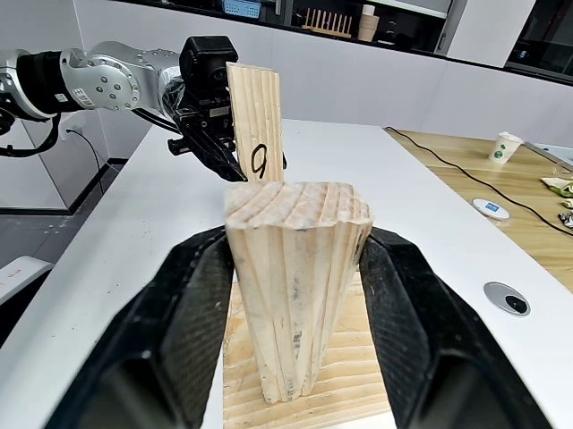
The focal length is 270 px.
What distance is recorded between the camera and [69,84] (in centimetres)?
28.2

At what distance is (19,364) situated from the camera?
0.227 m

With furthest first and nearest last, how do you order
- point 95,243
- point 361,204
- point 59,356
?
point 95,243 > point 59,356 > point 361,204

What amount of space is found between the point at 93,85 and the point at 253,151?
0.621 feet

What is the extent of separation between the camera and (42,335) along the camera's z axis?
249 mm

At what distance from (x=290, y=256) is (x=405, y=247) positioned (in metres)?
0.033

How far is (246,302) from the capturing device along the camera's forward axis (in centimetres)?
9.8

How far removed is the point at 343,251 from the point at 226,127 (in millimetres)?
237

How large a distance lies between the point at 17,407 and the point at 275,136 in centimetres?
30.6

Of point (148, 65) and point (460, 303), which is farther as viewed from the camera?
point (148, 65)

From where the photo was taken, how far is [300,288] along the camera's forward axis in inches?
3.68

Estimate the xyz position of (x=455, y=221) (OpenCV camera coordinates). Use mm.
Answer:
(290, -4, 485)

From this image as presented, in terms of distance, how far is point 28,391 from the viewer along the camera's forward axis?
8.34 inches

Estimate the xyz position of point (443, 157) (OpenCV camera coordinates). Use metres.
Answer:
(0.429, -0.186, 0.772)

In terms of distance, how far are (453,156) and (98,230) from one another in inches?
34.01

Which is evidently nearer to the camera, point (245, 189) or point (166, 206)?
point (245, 189)

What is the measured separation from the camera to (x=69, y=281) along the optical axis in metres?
0.300

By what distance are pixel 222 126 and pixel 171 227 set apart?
0.187m

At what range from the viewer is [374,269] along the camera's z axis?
0.262 ft

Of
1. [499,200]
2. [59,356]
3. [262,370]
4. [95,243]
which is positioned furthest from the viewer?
[499,200]

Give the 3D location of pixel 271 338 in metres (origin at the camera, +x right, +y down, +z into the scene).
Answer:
(-0.008, 0.048, 0.114)

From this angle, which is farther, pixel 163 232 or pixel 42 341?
pixel 163 232

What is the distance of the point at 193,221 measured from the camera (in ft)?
1.345
